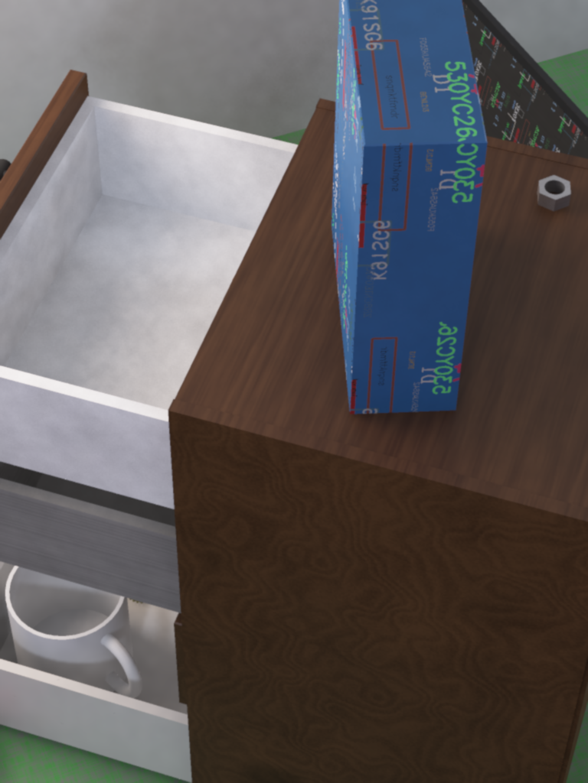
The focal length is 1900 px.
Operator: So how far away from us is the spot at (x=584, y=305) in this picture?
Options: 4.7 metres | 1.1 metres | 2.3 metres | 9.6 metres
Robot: 1.1 metres
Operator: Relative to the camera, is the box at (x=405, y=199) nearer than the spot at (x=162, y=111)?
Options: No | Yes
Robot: Yes
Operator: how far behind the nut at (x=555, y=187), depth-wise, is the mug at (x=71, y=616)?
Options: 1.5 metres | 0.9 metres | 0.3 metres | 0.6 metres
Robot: 0.3 metres
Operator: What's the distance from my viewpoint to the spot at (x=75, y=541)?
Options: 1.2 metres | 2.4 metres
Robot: 1.2 metres
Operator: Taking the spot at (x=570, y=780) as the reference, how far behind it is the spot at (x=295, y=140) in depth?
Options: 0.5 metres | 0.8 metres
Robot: 0.5 metres
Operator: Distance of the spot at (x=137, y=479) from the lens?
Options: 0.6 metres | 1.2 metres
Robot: 1.2 metres
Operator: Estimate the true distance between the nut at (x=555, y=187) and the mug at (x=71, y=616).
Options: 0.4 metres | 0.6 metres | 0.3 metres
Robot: 0.6 metres
